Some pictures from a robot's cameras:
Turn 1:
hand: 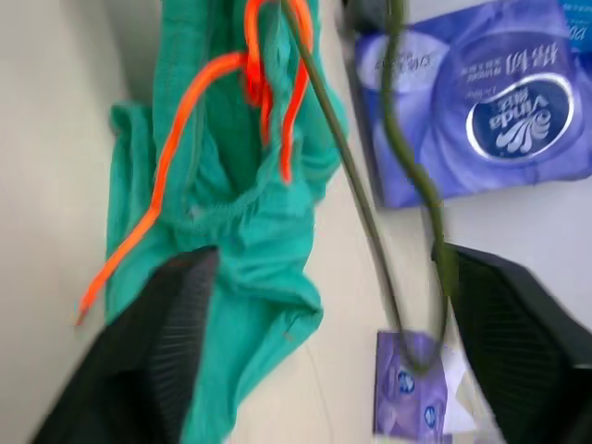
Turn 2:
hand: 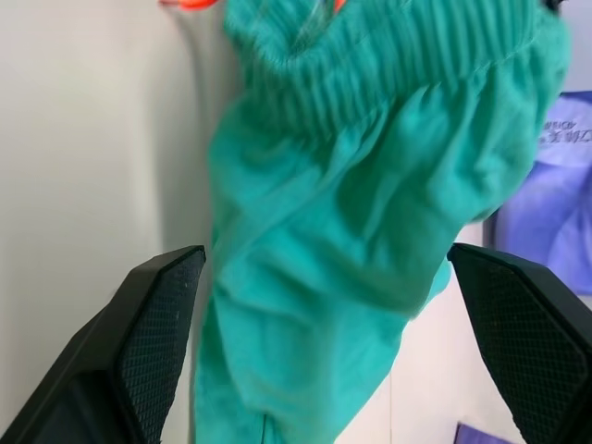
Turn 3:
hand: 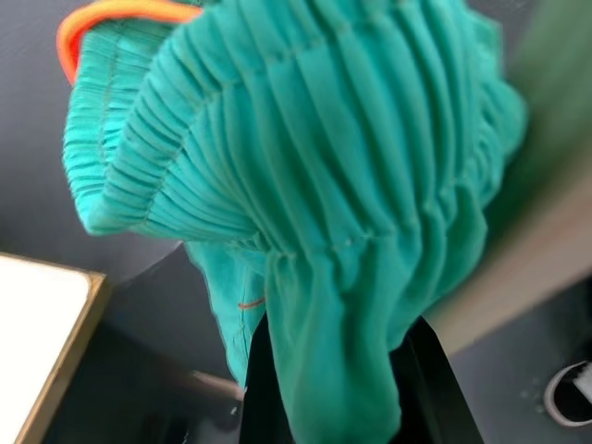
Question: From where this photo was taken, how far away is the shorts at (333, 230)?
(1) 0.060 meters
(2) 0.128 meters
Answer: (1)

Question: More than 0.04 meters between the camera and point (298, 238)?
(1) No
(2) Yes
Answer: (2)

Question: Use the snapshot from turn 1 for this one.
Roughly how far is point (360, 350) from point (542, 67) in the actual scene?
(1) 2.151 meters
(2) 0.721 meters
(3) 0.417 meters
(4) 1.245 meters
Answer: (3)

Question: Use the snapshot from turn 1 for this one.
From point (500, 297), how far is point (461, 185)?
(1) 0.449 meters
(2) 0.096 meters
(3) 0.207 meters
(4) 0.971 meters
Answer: (1)

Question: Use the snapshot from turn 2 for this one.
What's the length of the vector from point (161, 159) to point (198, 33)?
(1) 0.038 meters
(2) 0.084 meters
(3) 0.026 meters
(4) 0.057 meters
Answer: (4)

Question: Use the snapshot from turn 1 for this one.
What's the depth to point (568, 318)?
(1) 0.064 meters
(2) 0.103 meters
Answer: (1)

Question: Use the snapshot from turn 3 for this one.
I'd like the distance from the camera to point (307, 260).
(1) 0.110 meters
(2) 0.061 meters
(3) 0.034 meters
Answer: (2)

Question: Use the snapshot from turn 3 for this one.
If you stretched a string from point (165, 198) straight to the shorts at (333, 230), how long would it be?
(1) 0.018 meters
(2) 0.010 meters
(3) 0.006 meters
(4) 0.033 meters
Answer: (4)

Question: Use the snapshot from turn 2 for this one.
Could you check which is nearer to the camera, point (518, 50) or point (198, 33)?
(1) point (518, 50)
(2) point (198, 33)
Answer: (1)

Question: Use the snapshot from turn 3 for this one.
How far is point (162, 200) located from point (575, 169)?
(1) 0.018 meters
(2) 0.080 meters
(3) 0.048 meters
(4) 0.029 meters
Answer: (2)

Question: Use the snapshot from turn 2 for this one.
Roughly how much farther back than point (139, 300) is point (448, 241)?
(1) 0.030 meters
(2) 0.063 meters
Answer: (1)

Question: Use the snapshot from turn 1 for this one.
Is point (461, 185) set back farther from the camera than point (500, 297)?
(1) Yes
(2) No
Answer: (1)

